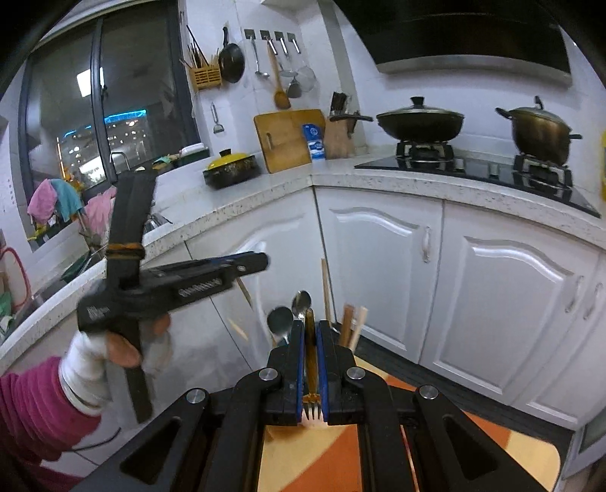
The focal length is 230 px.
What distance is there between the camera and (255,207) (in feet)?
2.146

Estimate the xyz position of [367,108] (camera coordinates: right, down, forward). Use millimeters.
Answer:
(327, -837, 974)

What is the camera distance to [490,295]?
0.464m

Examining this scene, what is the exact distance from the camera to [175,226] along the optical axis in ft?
1.684

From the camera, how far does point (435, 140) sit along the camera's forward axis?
59.8 centimetres

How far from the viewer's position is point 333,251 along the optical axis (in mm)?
883

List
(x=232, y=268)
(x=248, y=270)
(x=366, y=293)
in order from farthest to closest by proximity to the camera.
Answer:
(x=366, y=293), (x=248, y=270), (x=232, y=268)

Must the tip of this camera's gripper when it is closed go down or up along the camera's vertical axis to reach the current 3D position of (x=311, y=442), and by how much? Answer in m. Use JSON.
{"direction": "down", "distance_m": 0.230}

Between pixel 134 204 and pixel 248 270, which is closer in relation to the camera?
pixel 134 204

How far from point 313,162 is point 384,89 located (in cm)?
54.6

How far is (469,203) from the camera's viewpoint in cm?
40.2

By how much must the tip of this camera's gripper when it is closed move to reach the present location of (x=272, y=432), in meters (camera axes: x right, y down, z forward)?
(-0.054, 0.230, 0.179)

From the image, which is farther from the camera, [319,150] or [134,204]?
[319,150]

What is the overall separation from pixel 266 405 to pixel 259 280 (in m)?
0.693

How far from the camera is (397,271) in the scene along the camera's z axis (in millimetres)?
690

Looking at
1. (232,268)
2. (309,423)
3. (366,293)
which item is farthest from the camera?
(366,293)

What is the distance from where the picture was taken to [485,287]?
1.541 ft

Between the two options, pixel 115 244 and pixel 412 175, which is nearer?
pixel 115 244

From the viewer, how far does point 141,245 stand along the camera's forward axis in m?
0.124

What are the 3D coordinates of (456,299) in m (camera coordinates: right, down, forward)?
(0.432, 0.088, 0.560)

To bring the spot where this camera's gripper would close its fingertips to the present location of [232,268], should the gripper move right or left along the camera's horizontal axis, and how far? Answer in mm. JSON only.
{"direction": "left", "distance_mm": 52}

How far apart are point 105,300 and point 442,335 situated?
82.2cm

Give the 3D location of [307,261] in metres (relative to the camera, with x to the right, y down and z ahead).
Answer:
(0.011, -0.027, 0.876)

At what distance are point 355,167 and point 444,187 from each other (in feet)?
1.067

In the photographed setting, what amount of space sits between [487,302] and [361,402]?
2.044 ft

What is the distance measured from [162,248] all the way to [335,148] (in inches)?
34.45

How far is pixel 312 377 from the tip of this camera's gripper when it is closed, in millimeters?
26
